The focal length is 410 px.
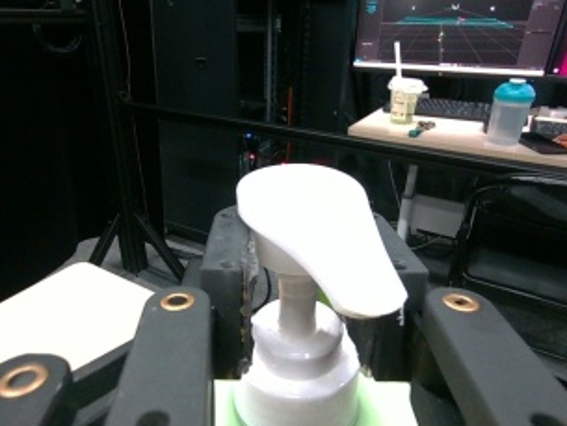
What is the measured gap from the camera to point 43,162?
142.8cm

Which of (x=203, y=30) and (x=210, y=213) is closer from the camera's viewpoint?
(x=203, y=30)

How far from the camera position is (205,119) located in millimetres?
1260

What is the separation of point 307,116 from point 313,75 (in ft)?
0.653

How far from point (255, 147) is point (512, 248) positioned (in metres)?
1.229

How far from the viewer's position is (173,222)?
1890 millimetres

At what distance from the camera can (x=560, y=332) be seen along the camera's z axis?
1511mm

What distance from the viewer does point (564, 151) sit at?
0.992 meters

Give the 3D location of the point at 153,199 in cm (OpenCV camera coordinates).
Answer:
(-55.8, -5.6, 170.1)

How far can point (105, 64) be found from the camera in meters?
1.358

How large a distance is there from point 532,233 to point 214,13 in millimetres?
1249

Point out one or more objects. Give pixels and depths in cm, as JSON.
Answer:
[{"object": "monitor desk", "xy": [460, 140], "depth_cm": 108.1}]

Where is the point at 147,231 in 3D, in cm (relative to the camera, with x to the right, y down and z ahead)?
(-56.7, 7.7, 165.7)

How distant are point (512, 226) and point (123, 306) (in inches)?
41.23

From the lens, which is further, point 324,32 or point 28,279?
point 324,32

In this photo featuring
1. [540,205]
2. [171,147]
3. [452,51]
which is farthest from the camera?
[171,147]

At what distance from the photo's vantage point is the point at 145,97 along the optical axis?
4.925ft

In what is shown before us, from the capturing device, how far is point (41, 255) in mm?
1512
